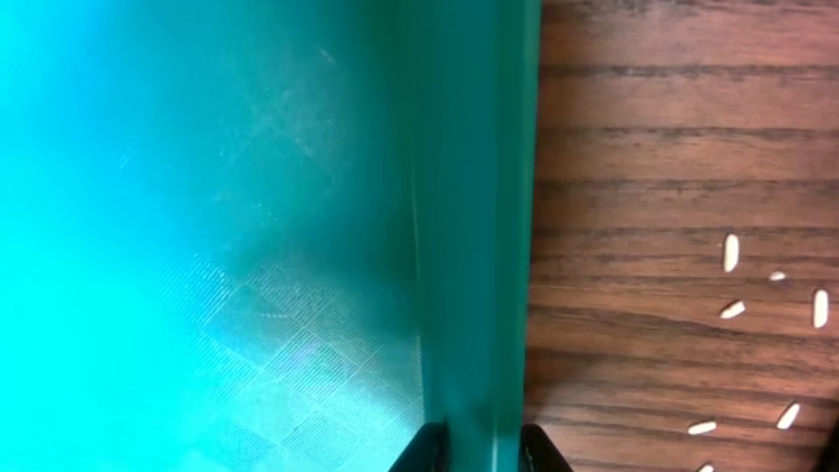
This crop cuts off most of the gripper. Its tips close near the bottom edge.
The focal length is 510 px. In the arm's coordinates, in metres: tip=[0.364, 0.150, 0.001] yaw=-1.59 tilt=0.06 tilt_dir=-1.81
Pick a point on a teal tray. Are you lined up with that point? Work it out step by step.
Teal tray: at (260, 142)
Going straight down, the gripper lands at: (478, 450)
Error right in the picture ≈ -0.032 m
Error up in the picture ≈ 0.056 m
Picture right, in the arm's axes = (cos(yaw), sin(yaw)) = (cos(-1.59), sin(-1.59)) = (-0.019, -1.000)
Picture up, in the arm's axes = (-sin(yaw), cos(yaw)) = (1.000, -0.019)
Move = error right * picture right + error up * picture up = -0.032 * (-0.019, -1.000) + 0.056 * (1.000, -0.019) = (0.057, 0.031) m
Target = tip + move = (0.364, 0.150) + (0.057, 0.031) = (0.421, 0.181) m
Length of the move = sqrt(0.057^2 + 0.031^2) = 0.065 m
Lined up (within 0.02 m)? 0.065 >= 0.02, so no
